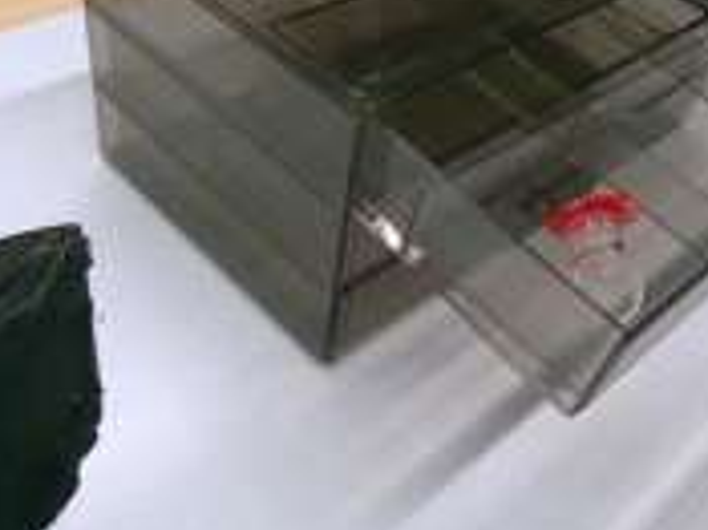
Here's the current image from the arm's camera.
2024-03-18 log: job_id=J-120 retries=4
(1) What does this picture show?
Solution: A see-through grey drawer unit stands on a white surface with a drawer pulled out holding a small clear object with a red top, and a dark object is at the left edge.
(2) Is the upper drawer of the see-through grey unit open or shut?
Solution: The upper drawer is open.
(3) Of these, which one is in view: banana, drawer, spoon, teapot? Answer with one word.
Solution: Drawer
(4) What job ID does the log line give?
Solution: The job ID is J-120.
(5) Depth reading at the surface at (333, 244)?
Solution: 10 inches.
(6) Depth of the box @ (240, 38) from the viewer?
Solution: 10 inches.
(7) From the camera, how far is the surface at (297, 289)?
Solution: 11 inches.
